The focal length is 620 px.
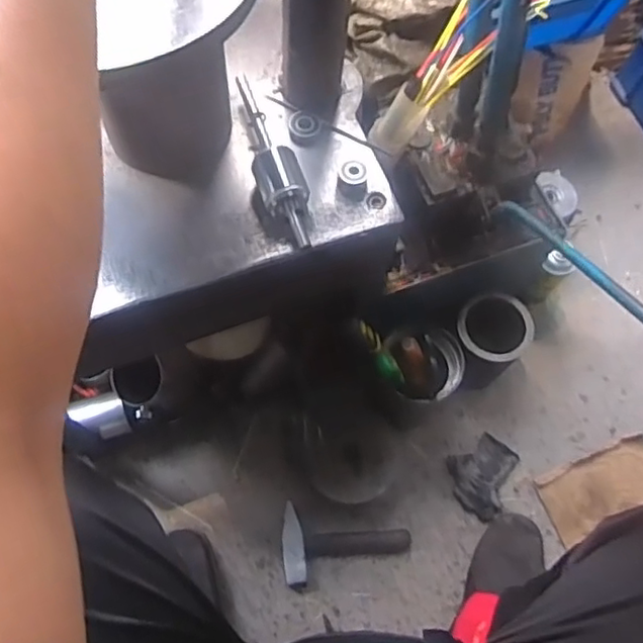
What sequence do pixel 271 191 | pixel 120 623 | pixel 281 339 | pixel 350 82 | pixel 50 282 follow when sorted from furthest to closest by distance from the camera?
1. pixel 281 339
2. pixel 350 82
3. pixel 271 191
4. pixel 120 623
5. pixel 50 282

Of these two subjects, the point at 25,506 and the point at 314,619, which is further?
the point at 314,619

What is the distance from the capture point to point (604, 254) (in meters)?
1.156

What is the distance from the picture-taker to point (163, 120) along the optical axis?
0.625 metres

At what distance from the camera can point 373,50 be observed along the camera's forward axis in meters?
0.813

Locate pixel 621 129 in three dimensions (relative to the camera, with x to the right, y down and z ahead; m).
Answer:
(0.598, -0.382, 1.263)

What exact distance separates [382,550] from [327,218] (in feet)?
1.783

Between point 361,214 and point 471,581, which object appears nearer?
point 361,214

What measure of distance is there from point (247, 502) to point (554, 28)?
906 millimetres

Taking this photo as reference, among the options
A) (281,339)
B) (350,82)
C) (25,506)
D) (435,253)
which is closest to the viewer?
(25,506)

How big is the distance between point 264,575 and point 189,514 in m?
0.145

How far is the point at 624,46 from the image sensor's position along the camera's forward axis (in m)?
1.269

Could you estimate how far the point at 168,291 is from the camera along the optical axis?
598 millimetres

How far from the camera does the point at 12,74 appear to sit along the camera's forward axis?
0.240 metres

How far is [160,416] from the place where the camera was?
0.929 m

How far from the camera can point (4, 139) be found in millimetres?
226

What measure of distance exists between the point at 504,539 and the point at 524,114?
72.6 cm

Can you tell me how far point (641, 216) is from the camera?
1.190m

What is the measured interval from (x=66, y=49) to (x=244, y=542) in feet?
2.627

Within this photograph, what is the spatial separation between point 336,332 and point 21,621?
2.174ft

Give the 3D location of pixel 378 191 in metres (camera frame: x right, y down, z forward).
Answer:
(0.059, -0.135, 0.648)

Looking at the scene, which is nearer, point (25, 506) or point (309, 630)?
point (25, 506)

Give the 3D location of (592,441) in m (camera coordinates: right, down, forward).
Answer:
(0.437, 0.193, 1.004)
